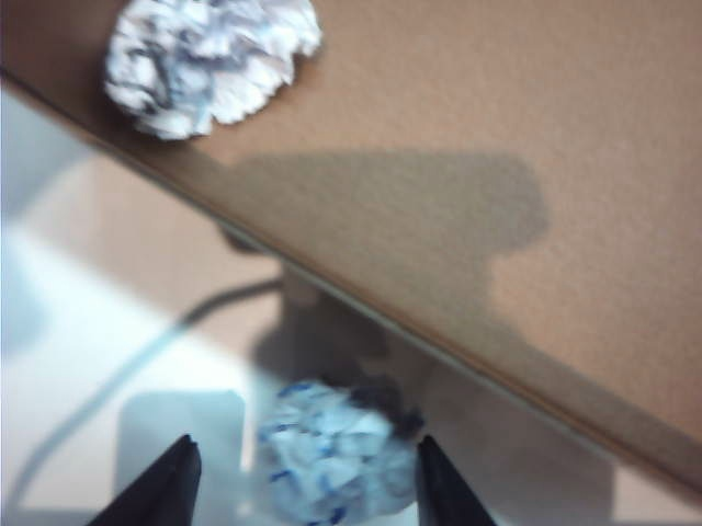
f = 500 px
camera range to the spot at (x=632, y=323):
12.4 centimetres
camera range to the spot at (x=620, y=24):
13.2 centimetres
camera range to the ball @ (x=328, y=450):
10.2 centimetres
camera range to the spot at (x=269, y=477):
12.5 centimetres
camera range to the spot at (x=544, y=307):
12.5 centimetres
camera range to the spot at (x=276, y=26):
11.8 centimetres
